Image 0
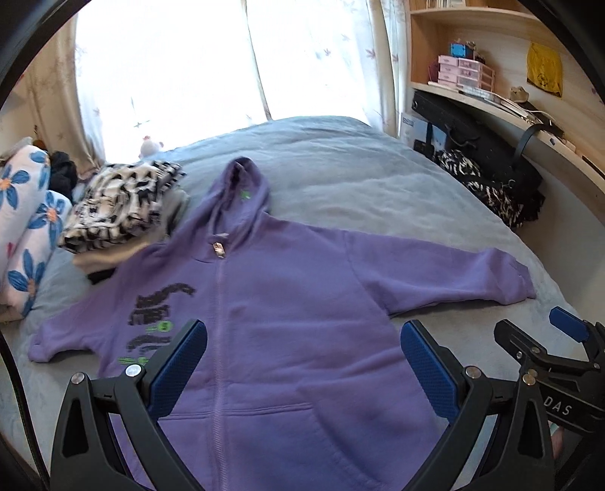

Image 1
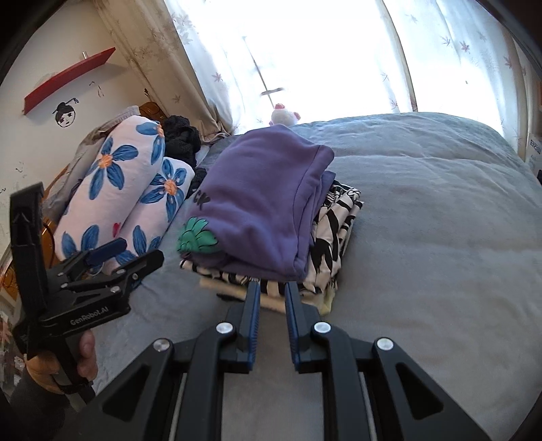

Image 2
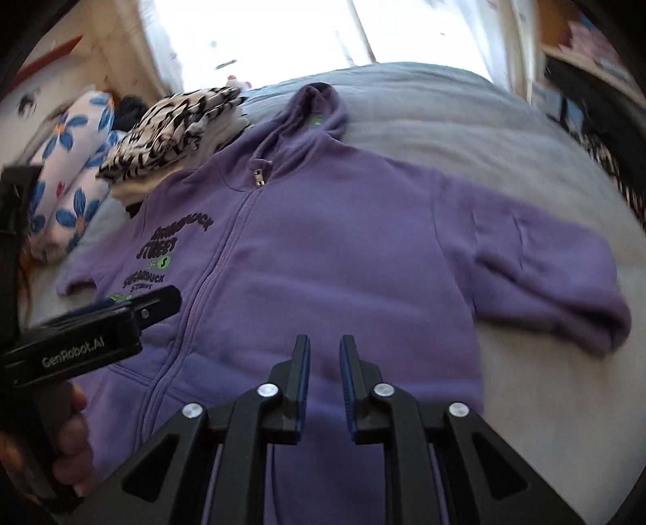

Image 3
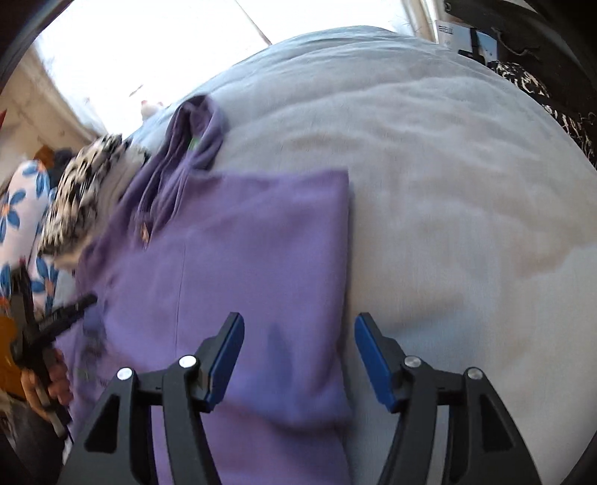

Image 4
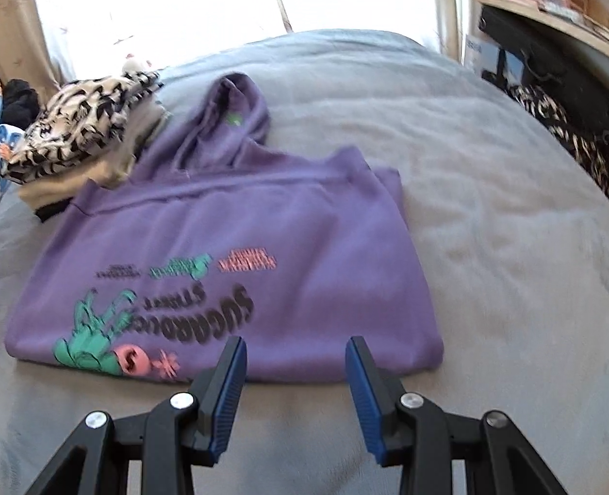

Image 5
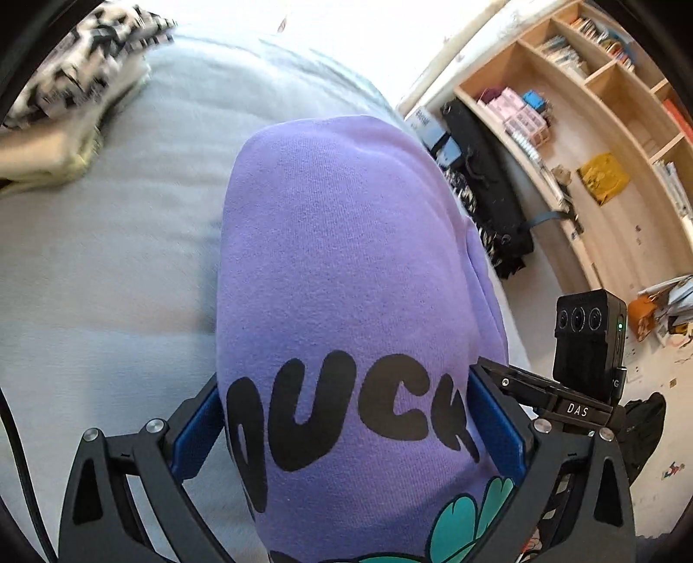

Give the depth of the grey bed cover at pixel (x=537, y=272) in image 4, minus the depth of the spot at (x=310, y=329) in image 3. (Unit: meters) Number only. 0.107
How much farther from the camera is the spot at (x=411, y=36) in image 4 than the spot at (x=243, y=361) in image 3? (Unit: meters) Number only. 0.820
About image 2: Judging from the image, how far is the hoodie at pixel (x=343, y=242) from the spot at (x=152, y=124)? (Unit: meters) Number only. 0.490
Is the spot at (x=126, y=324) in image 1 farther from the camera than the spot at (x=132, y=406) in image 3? Yep
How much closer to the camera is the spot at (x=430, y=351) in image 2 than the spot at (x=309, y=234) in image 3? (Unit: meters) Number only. 0.028
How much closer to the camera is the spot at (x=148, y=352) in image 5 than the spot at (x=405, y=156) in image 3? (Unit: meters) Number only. 0.046
